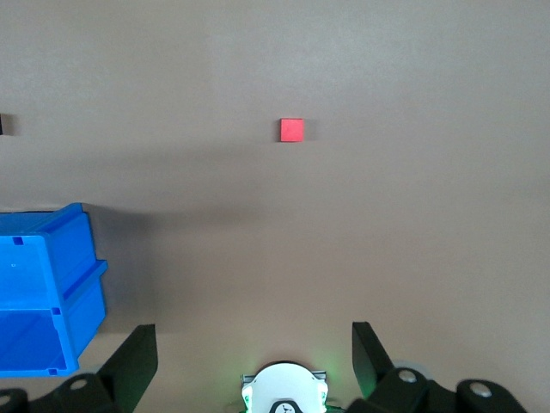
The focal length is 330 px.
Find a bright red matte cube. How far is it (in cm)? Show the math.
Pixel: (290, 126)
Opposite edges: (292, 119), (292, 141)
Apparent size = 141 − 119 = 22 px
Actual size ≈ 3.5 cm
Depth = focal length × actual size ÷ apparent size = 330 × 3.5 ÷ 22 = 52.5 cm
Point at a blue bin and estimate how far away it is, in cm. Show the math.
Pixel: (52, 305)
Opposite edges: (53, 212), (53, 375)
Apparent size = 375 − 212 = 163 px
Actual size ≈ 26.0 cm
Depth = focal length × actual size ÷ apparent size = 330 × 26.0 ÷ 163 = 52.6 cm
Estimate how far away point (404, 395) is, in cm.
9.5
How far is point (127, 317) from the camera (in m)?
0.676
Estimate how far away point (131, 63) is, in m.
0.526
